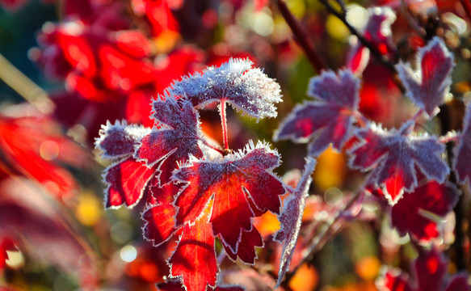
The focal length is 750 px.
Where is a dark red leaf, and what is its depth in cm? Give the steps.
Position in the image: (230, 190)
Endpoints: (177, 212), (278, 163)
Apparent size = sqrt((278 - 177)**2 + (212 - 163)**2) = 112 px
Real size ~ 3.9 cm
Depth = focal length * real size / apparent size = 750 * 3.9 / 112 = 26.1 cm
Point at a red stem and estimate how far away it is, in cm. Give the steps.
Position in the image: (224, 124)
Endpoints: (221, 99), (226, 150)
Apparent size = sqrt((226 - 221)**2 + (150 - 99)**2) = 51 px
Real size ~ 1.9 cm
Depth = focal length * real size / apparent size = 750 * 1.9 / 51 = 27.9 cm
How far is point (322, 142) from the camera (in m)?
0.338
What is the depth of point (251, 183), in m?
0.263
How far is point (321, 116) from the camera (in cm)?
34.4
